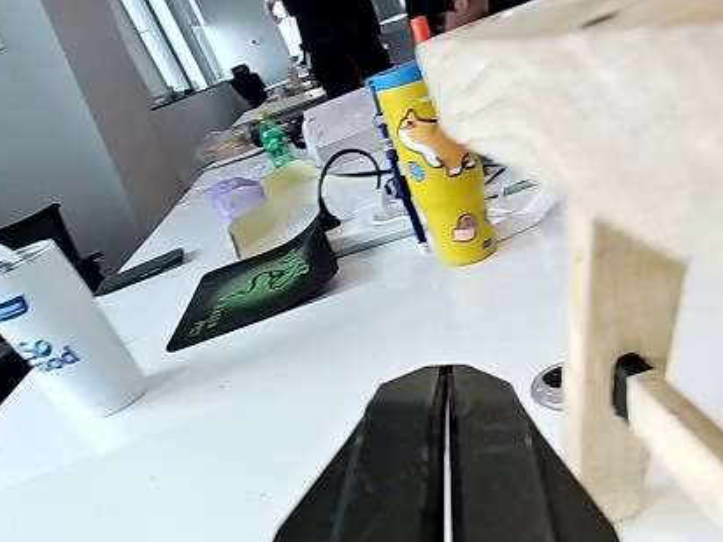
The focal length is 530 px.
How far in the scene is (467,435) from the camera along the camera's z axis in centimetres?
6.9

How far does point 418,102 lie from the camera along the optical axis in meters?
0.534

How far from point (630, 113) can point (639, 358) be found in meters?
0.136

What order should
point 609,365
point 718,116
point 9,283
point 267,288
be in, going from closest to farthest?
point 718,116 < point 609,365 < point 9,283 < point 267,288

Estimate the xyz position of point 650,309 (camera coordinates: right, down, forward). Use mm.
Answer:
(101, 13, 175)

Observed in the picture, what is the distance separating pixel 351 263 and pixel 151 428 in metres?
0.323

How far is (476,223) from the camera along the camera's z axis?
0.585 m

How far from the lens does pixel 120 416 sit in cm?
56.5

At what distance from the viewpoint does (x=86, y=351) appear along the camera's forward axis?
0.557 m

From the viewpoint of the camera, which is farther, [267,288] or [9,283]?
[267,288]

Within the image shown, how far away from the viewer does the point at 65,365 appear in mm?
552

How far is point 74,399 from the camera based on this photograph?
573 millimetres

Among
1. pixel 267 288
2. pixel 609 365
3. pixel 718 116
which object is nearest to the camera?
pixel 718 116

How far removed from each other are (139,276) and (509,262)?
2.365ft

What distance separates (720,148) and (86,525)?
483mm

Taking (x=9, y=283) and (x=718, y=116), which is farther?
(x=9, y=283)

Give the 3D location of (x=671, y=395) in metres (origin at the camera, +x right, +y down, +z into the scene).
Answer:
(0.097, 0.039, 0.152)

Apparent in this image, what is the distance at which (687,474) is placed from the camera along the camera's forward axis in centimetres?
13.4

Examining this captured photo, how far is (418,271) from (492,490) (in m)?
0.573

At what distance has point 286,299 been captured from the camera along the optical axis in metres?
0.688

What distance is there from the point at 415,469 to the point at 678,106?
0.176 feet

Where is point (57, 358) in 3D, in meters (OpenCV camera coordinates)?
(-0.286, 0.087, 0.549)

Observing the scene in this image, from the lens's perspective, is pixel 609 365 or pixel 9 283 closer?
pixel 609 365
